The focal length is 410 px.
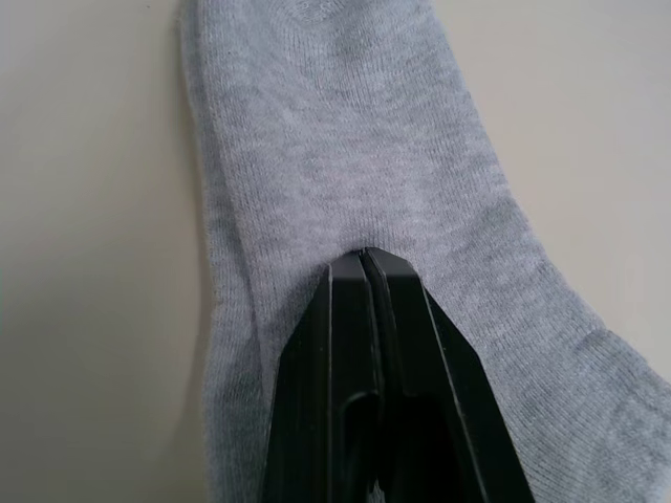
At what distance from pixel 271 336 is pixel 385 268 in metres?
0.026

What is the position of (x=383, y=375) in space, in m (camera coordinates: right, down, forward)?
(0.007, 0.019, 0.060)

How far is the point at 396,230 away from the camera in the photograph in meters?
0.099

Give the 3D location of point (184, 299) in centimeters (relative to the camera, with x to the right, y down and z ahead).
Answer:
(-3.6, 1.2, 9.6)

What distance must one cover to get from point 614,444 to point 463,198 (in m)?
0.063

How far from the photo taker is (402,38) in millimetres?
113

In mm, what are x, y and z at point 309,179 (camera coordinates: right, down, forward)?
(-6, -16, 95)

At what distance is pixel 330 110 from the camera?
0.105m

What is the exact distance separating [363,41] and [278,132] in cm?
4.1

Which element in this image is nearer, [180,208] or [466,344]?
[466,344]

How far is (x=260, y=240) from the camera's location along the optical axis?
0.084 m

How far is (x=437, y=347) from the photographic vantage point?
0.062 meters

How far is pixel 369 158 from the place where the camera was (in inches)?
4.11

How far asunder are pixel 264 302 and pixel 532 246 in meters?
0.065

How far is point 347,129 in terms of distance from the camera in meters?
0.105

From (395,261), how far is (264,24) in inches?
2.78

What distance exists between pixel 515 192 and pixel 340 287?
0.222 feet

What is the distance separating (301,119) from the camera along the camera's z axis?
0.327 feet

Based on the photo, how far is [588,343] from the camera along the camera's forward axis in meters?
0.091

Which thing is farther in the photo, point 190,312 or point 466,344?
point 190,312
